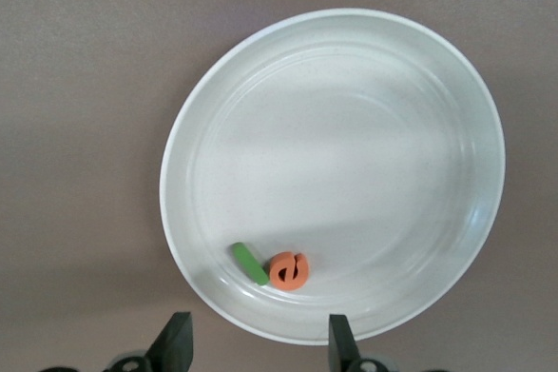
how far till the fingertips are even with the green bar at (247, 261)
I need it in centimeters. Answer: 6.8
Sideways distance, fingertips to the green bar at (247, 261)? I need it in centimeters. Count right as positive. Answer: -1.3
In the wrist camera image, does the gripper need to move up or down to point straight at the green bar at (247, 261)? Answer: up
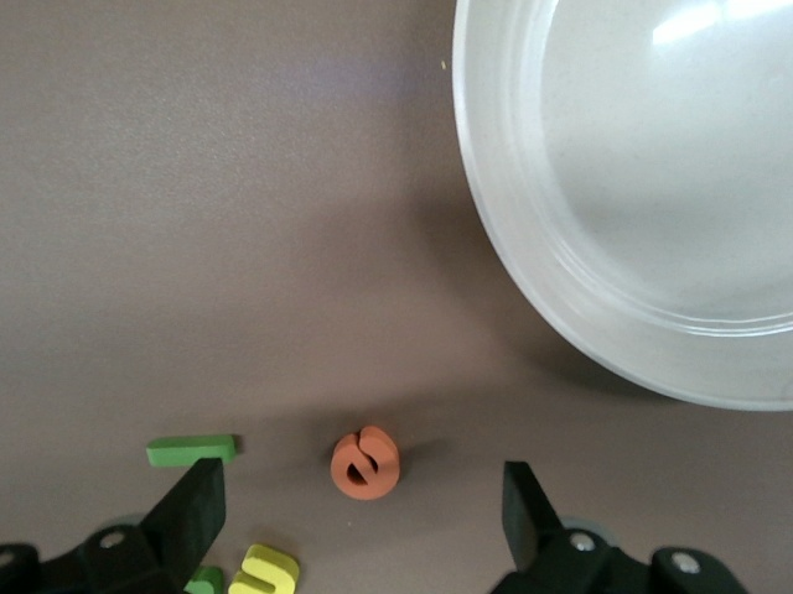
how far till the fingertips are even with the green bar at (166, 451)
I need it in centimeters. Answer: 1.5
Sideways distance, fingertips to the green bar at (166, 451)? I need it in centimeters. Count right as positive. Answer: -7.6
